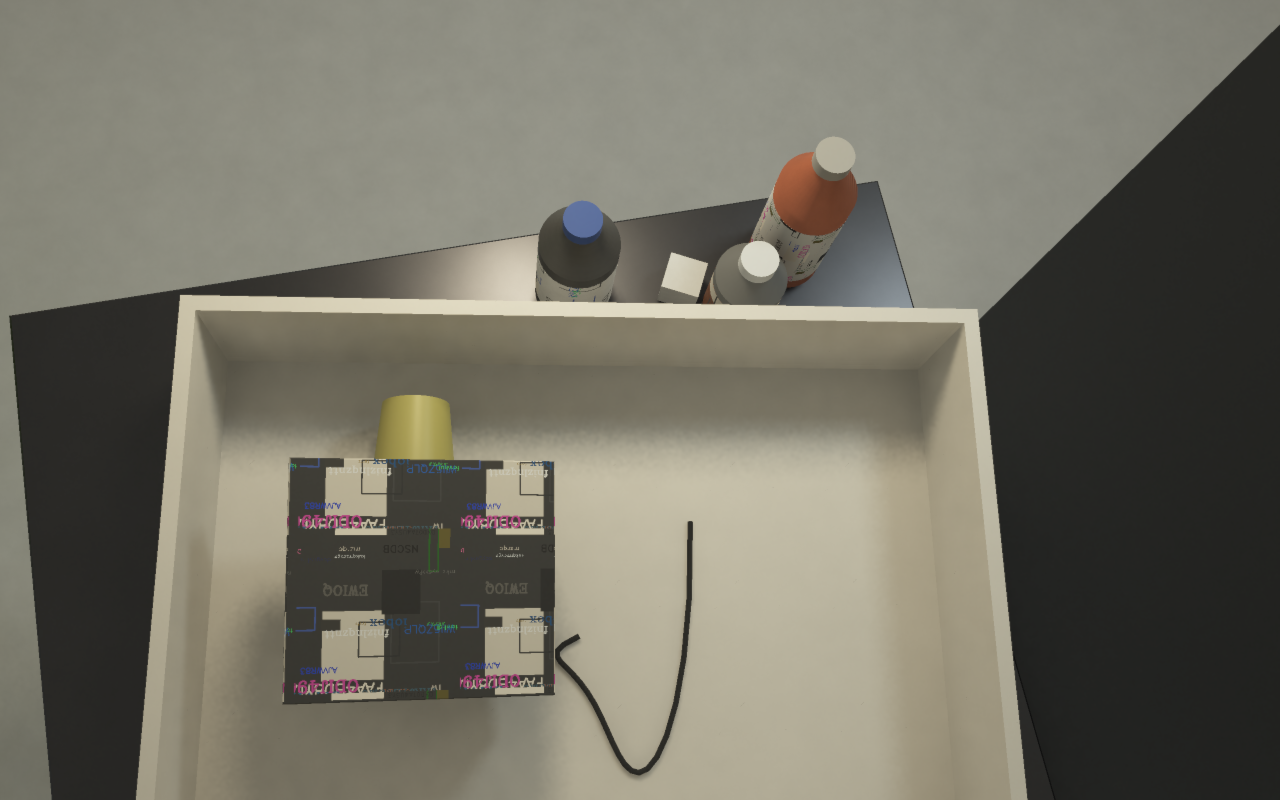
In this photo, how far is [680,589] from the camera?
3.378 ft

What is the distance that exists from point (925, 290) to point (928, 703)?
1048mm

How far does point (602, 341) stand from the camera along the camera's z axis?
3.341ft

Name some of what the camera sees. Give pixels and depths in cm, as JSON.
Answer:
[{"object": "block", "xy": [682, 280], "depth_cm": 107.5}]

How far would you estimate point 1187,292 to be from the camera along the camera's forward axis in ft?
4.07

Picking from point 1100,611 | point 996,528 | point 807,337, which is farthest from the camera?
point 1100,611

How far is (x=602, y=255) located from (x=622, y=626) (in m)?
0.29

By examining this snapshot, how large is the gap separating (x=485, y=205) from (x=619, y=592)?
3.394 feet

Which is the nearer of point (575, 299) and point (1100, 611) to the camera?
point (575, 299)

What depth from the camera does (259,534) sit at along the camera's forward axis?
1.01 metres

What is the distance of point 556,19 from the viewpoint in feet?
6.68

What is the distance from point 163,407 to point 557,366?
0.32 m

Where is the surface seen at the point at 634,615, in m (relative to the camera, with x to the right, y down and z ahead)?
(-0.004, 0.171, 1.020)

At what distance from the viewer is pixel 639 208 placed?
1957 millimetres

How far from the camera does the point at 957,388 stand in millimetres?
1008

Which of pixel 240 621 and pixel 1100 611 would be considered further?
pixel 1100 611

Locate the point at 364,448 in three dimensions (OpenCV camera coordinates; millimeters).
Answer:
(-222, 39, 1036)

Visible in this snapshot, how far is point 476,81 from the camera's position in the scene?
1990mm
